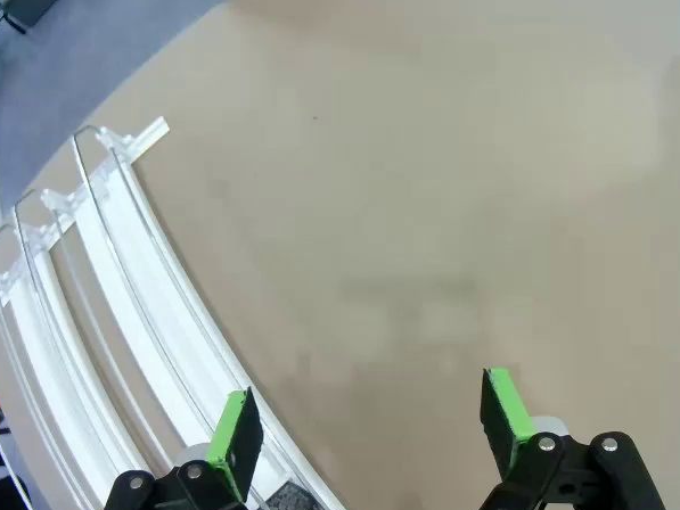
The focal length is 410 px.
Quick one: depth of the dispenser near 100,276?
10.7 inches
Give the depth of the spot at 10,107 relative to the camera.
50.0 inches
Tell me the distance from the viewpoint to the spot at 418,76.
10.3 inches
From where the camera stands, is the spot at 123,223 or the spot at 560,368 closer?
the spot at 560,368
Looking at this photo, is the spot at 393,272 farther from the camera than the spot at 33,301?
no
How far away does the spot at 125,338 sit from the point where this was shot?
10.3 inches
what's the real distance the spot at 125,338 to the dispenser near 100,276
2.0 inches
